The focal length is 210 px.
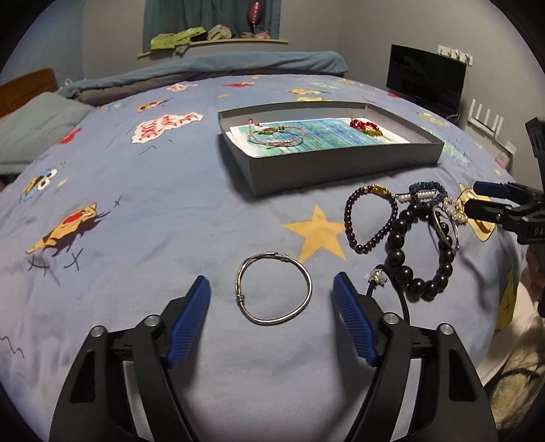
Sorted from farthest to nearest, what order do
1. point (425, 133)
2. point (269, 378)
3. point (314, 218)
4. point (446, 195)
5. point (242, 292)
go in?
1. point (425, 133)
2. point (446, 195)
3. point (314, 218)
4. point (242, 292)
5. point (269, 378)

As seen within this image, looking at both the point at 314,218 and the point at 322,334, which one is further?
the point at 314,218

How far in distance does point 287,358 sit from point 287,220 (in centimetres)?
9.7

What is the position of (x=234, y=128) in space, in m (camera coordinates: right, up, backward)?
(-0.059, 0.149, -0.296)

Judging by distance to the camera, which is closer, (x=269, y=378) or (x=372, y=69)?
(x=269, y=378)

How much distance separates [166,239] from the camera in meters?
0.137

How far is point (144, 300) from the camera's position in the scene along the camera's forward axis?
103 mm

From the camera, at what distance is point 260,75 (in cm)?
89.8

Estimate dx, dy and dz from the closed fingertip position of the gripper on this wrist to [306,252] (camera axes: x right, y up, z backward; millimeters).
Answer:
(23, 16, -10)

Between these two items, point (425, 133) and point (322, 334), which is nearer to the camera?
point (322, 334)

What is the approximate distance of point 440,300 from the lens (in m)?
0.118

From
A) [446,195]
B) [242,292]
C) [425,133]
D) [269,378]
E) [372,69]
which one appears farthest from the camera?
[372,69]

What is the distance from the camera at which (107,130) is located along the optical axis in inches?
14.54

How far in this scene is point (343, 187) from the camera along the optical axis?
0.605 ft

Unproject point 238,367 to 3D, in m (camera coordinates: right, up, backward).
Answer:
(-0.018, -0.075, -0.091)

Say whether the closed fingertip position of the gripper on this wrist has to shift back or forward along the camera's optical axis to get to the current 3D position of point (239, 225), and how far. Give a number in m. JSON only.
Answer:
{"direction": "forward", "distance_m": 0.022}

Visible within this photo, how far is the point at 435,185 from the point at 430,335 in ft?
0.669

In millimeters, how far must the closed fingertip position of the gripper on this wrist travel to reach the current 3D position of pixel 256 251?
22

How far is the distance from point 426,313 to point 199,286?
6.05 inches

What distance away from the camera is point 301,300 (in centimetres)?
11.9

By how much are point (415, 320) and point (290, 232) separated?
113mm

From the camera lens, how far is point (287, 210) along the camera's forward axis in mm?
164

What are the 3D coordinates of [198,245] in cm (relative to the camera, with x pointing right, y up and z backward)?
(-5.1, -1.4, -13.8)

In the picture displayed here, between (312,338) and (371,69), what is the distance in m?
2.394

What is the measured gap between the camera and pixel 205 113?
386 mm

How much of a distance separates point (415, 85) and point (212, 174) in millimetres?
1785

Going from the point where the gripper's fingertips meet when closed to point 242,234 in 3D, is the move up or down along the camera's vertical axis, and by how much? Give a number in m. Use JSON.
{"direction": "up", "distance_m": 0.028}
